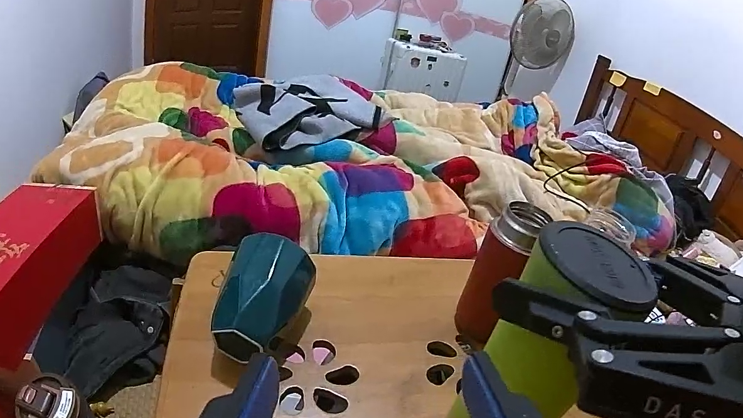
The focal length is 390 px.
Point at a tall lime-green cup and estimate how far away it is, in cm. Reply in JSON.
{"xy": [575, 261], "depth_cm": 14.5}
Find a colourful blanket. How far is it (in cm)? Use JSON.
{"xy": [171, 162], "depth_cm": 50.6}
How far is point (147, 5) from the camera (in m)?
1.88
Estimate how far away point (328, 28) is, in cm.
185.6
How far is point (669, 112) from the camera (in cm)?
108.4
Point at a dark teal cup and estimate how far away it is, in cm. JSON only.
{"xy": [268, 284], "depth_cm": 27.4}
